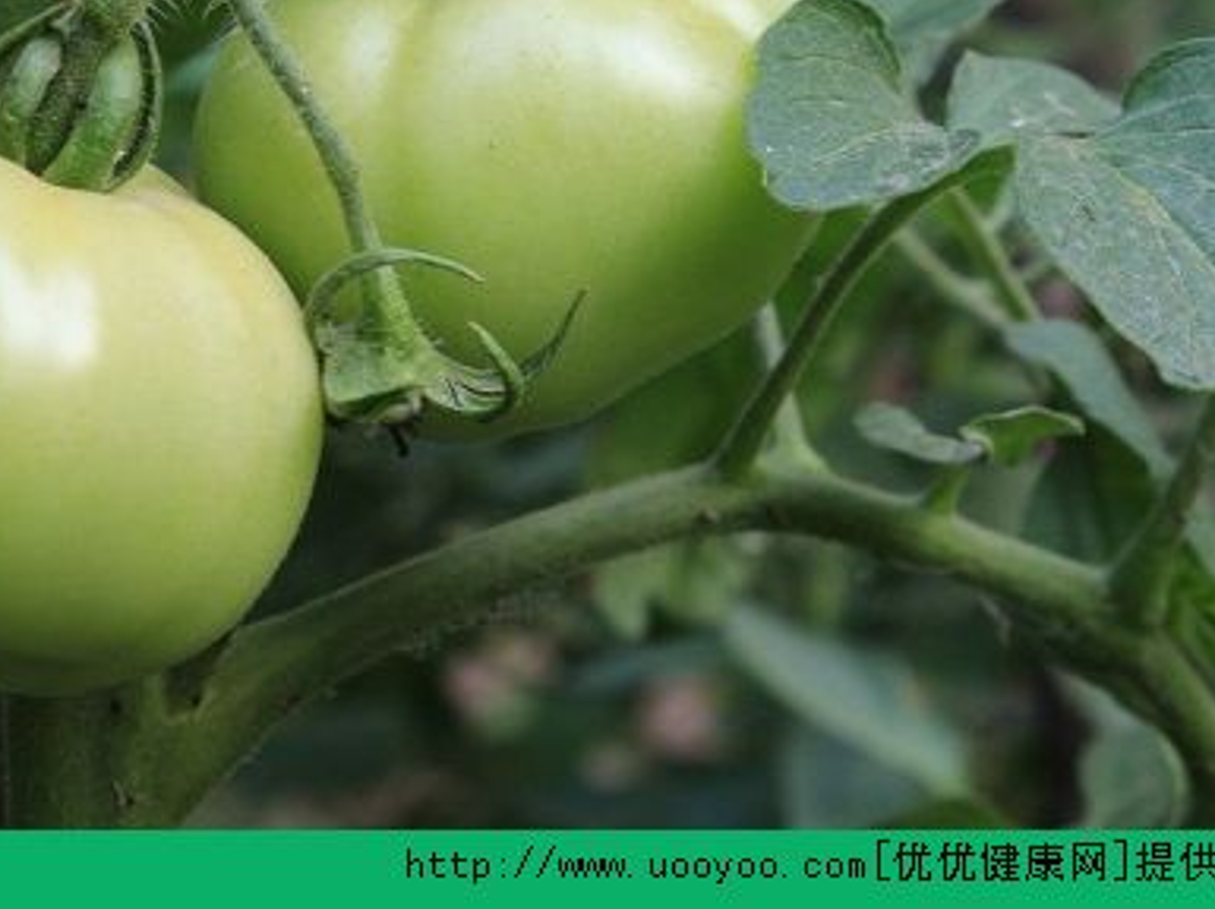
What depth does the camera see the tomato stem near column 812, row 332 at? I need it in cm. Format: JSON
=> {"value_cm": 40.2}
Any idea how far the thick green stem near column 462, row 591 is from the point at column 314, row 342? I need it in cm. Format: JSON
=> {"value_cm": 5.0}
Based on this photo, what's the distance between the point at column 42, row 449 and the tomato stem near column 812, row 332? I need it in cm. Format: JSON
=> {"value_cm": 10.0}
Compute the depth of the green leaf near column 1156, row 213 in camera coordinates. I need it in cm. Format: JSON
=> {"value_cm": 37.5}
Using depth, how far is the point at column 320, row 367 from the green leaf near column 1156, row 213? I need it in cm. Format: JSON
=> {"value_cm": 9.0}
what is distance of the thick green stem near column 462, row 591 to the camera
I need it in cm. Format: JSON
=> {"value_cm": 40.5}
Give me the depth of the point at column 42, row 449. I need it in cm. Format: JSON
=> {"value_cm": 34.7}
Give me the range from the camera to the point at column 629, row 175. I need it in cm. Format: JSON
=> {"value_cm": 37.5}
